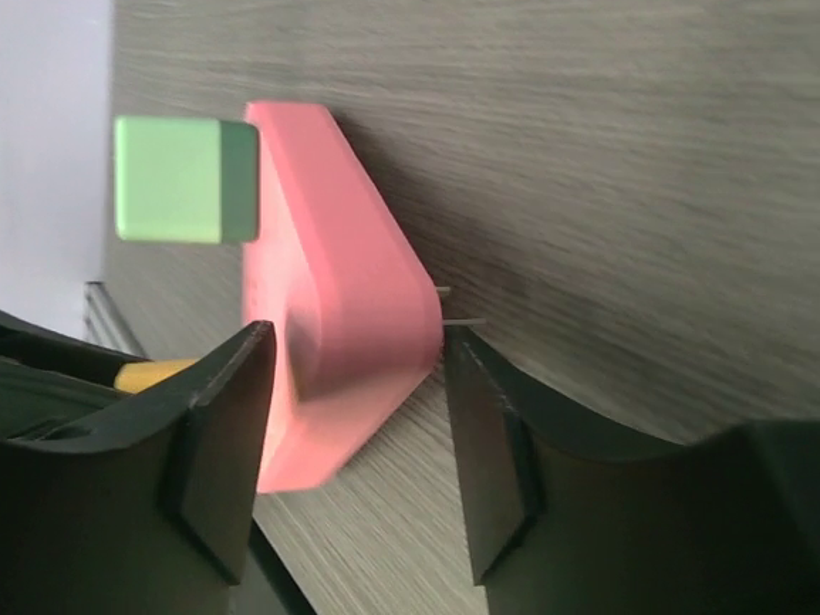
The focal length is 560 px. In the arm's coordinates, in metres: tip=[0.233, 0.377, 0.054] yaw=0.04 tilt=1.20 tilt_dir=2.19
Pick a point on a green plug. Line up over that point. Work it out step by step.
Green plug: pixel (186, 171)
Going straight down, the gripper lands at: (356, 340)
Error right in the picture ≈ -0.057 m
Error up in the picture ≈ 0.051 m
Picture right, in the arm's axes = (cos(yaw), sin(yaw)) = (cos(0.04), sin(0.04)) = (0.999, 0.040)
Picture up, in the arm's axes = (-sin(yaw), cos(yaw)) = (-0.040, 0.999)
Move = error right × picture right + error up × picture up = -0.057 × (0.999, 0.040) + 0.051 × (-0.040, 0.999) = (-0.059, 0.049) m
New position = tip + move = (0.233, 0.377) + (-0.059, 0.049) = (0.174, 0.426) m
Distance to move = √((-0.059)² + 0.049²) = 0.077 m
Lined up before moving (within 0.02 m)? 0.077 ≥ 0.02, so no
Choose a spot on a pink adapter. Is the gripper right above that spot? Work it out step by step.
Pink adapter: pixel (331, 270)
Going straight down, the gripper lands at: (356, 340)
Error right in the picture ≈ 0.010 m (measured in the arm's xy plane; from this camera angle, the point appears left of the landing spot)
Error up in the picture ≈ 0.018 m
Picture right, in the arm's axes = (cos(yaw), sin(yaw)) = (cos(0.04), sin(0.04)) = (0.999, 0.040)
Picture up, in the arm's axes = (-sin(yaw), cos(yaw)) = (-0.040, 0.999)
Move = error right × picture right + error up × picture up = 0.010 × (0.999, 0.040) + 0.018 × (-0.040, 0.999) = (0.009, 0.018) m
New position = tip + move = (0.233, 0.377) + (0.009, 0.018) = (0.242, 0.395) m
Distance to move = √(0.009² + 0.018²) = 0.02012 m
Lined up (within 0.02 m)? 0.02012 ≥ 0.02, so no
